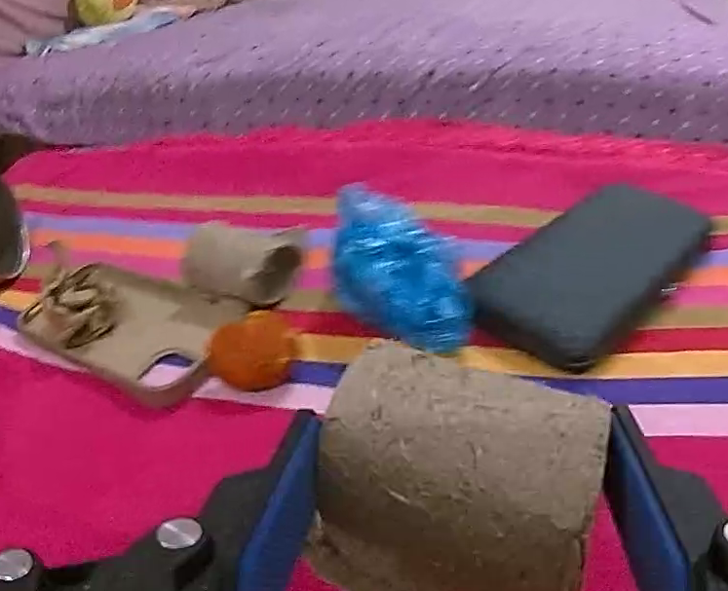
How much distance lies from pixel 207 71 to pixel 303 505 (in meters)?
1.14

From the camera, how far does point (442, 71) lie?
94.5 cm

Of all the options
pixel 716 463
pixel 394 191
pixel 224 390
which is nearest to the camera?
pixel 716 463

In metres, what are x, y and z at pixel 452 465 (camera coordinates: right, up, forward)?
(0.015, -0.031, 0.104)

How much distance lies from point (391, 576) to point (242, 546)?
0.04m

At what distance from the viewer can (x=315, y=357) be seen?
28.3 cm

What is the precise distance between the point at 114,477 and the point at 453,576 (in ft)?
0.58

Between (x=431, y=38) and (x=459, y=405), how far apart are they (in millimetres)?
1047

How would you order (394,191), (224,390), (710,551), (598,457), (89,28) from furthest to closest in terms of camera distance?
(89,28), (394,191), (224,390), (598,457), (710,551)

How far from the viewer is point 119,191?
455 millimetres

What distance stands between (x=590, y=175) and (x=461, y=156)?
3.59 inches

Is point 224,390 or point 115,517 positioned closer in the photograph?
point 115,517

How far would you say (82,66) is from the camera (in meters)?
1.28

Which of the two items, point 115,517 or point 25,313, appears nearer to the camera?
point 115,517

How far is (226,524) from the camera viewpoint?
8.3cm

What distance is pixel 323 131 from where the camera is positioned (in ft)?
1.57

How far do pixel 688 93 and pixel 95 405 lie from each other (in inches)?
36.10

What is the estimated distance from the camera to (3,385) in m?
0.29

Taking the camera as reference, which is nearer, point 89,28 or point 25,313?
point 25,313

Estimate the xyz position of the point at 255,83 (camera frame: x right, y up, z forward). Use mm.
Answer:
(-209, 386, 1052)

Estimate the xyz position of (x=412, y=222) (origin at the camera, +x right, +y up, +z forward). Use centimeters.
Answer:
(2.4, 3.6, 29.3)

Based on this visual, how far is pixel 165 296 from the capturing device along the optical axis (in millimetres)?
338

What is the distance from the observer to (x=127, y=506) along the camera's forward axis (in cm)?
21.6
